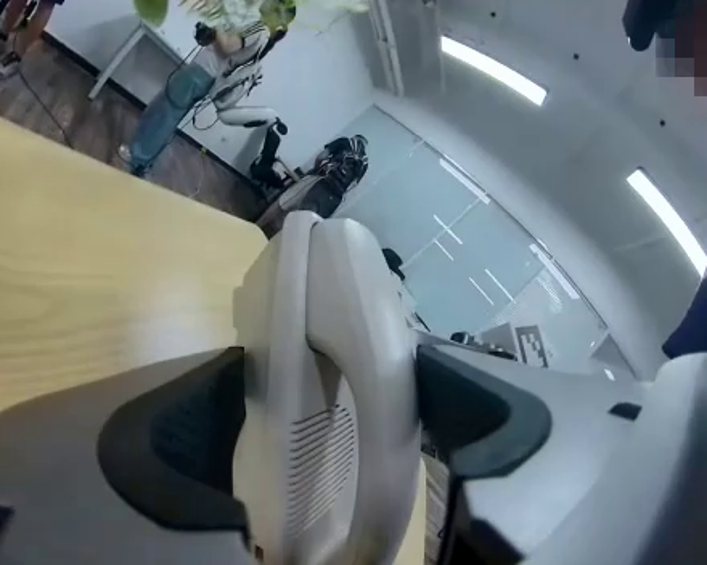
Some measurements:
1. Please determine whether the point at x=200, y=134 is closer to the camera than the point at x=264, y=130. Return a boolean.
true
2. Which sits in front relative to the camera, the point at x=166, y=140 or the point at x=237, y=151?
the point at x=166, y=140
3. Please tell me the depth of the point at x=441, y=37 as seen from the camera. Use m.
1.66 metres
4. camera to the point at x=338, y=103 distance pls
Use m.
3.05 metres
